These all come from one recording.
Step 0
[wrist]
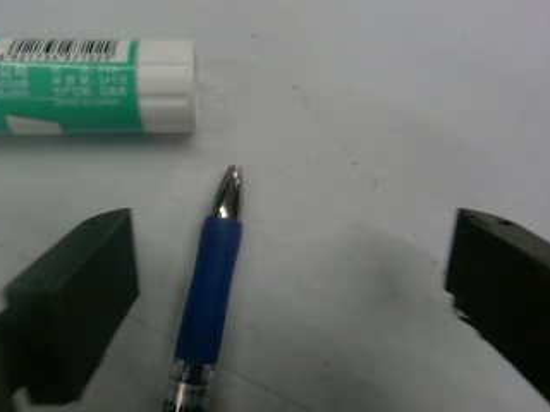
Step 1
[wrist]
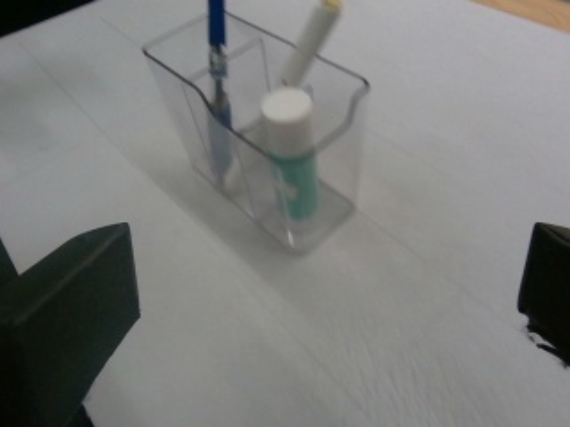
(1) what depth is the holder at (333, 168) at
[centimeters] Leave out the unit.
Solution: 21.3
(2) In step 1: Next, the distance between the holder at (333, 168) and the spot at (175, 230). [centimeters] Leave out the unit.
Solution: 12.8
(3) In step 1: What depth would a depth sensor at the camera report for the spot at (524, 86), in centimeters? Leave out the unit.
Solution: 33.1
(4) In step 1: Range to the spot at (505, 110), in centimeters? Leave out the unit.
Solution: 31.5
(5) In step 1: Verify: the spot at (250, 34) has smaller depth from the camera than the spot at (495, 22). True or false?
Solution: true
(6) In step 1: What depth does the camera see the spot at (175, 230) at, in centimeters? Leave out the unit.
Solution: 27.7
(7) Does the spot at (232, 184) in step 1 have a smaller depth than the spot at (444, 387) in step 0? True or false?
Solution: false
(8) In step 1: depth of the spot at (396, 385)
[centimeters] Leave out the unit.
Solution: 20.3
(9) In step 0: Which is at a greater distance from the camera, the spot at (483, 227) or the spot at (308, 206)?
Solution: spot at (308, 206)
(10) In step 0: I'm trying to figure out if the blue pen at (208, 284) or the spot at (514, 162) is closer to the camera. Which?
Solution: blue pen at (208, 284)
